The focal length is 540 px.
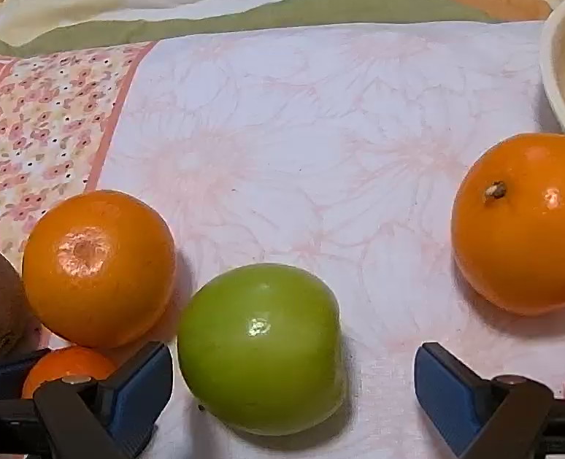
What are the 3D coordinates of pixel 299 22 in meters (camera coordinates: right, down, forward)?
(0.020, -0.240, 0.602)

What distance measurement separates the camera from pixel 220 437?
0.175 meters

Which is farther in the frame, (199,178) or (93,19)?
(93,19)

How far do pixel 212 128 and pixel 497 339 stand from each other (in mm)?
162

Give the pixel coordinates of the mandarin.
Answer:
(66,366)

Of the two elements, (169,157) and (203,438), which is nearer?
(203,438)

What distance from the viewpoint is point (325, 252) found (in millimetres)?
211

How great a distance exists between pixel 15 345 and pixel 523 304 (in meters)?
0.192

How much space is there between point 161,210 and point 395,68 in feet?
0.446

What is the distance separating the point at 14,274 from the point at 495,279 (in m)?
0.184

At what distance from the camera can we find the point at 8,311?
194 millimetres

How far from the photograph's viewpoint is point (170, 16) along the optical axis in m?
0.673

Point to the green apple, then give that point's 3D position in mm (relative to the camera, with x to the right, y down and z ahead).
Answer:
[261, 348], at (-6, 32, 145)

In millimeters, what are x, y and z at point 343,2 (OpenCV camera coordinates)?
(71, -267, 602)

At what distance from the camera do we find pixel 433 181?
0.726 feet

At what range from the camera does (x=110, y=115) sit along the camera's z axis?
0.916 feet

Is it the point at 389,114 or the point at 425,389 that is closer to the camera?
the point at 425,389

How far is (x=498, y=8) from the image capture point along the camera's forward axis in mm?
564

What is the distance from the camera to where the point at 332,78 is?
10.60 inches
